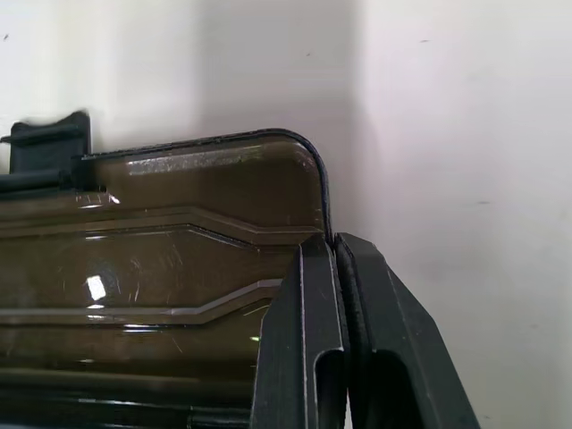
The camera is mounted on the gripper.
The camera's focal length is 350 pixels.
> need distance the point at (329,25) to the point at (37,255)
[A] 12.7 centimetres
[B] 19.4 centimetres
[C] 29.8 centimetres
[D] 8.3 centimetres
A
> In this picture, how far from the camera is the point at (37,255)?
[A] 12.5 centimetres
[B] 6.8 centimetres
A
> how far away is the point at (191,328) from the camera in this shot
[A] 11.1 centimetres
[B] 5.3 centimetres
A
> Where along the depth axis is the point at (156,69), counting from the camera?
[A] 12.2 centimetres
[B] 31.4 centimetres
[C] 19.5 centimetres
A
